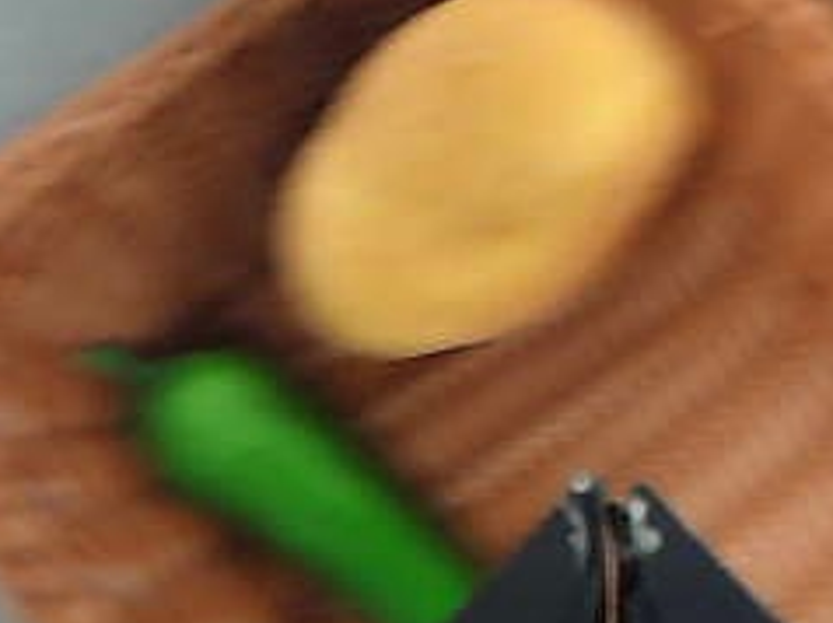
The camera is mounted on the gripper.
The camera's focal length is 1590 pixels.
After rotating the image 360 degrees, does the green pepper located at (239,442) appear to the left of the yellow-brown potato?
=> yes
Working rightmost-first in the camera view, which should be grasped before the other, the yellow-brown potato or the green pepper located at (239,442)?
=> the yellow-brown potato
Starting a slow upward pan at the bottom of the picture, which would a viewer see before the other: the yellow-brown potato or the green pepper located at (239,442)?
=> the green pepper
